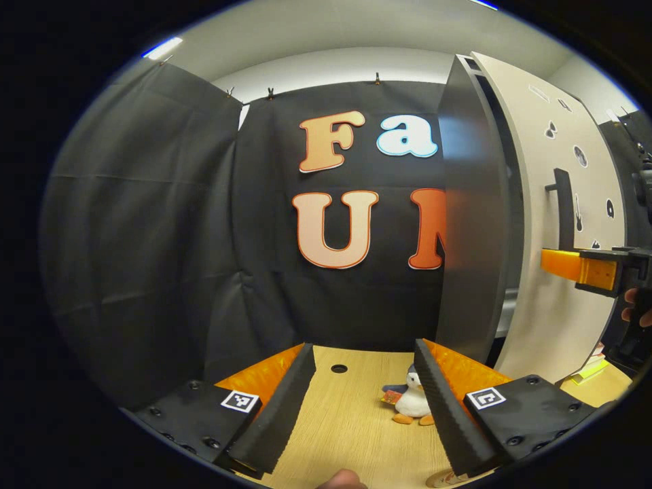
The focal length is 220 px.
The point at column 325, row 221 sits 800 mm from the camera.
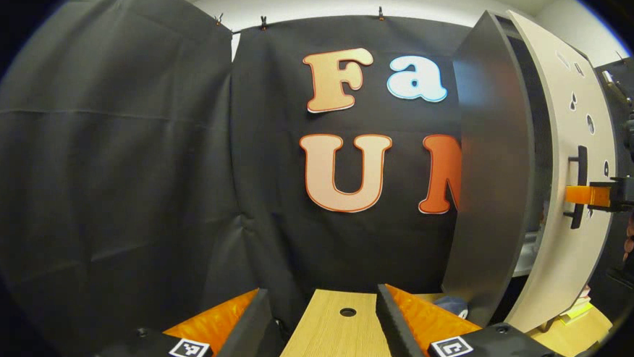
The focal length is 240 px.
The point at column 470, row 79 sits 474 mm from the camera.
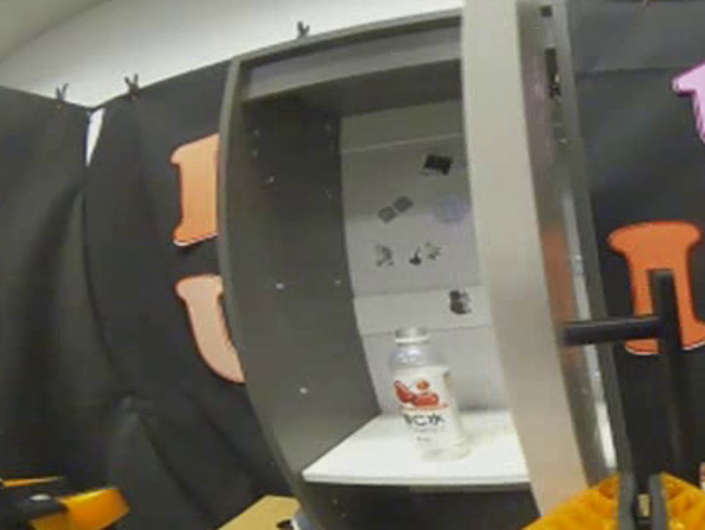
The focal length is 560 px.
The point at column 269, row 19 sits 1722 mm from the camera.
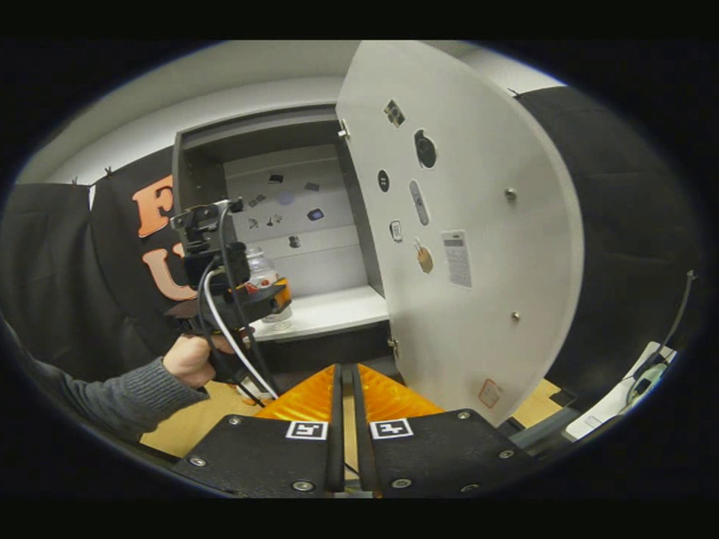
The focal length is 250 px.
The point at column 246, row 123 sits 433 mm from the camera.
